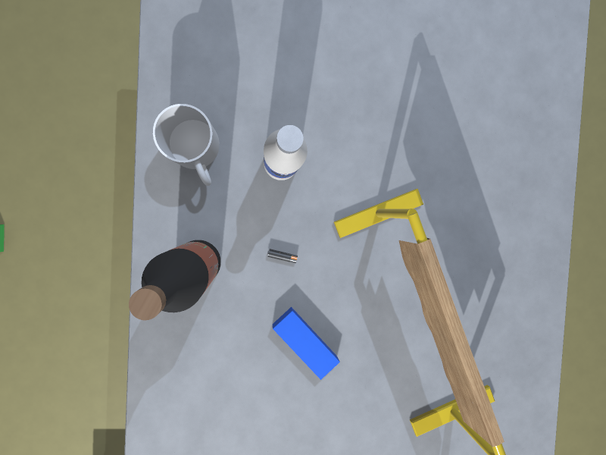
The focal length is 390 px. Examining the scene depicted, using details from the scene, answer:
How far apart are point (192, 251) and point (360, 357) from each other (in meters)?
0.370

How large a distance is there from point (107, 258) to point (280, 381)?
1.004m

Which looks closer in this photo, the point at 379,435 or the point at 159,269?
the point at 159,269

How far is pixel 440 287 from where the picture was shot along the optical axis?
20.98 inches

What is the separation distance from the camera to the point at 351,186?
68.8 cm

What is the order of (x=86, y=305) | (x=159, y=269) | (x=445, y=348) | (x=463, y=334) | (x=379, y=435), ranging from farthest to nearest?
(x=86, y=305)
(x=379, y=435)
(x=445, y=348)
(x=463, y=334)
(x=159, y=269)

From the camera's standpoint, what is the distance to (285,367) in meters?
0.690

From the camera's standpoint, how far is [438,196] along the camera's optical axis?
0.704 meters

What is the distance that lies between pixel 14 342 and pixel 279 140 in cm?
148.1

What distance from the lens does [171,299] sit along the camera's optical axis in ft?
1.357

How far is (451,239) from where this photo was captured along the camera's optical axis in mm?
710

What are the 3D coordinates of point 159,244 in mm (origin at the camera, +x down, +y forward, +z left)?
(29, 659, 242)

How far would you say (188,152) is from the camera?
0.653 m

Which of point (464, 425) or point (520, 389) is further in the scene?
point (520, 389)

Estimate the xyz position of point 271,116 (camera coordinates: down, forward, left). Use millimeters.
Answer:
(-189, 668, 54)

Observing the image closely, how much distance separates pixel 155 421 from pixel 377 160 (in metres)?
0.592

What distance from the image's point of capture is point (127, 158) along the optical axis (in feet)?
4.632
